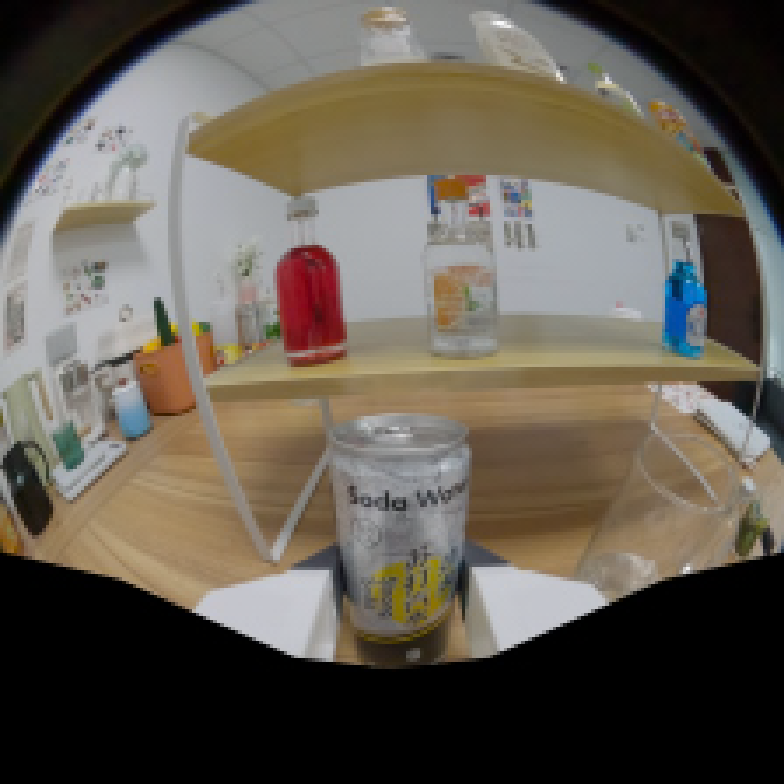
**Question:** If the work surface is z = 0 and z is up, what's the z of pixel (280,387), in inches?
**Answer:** It's 6.1 inches up.

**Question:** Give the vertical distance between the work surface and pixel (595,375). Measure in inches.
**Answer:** Its height is 6.1 inches.

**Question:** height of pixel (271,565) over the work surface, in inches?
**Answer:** It's 0.0 inches up.

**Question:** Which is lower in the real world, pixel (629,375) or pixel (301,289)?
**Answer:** It's pixel (629,375).

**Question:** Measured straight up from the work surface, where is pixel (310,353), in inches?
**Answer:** It's 6.5 inches up.

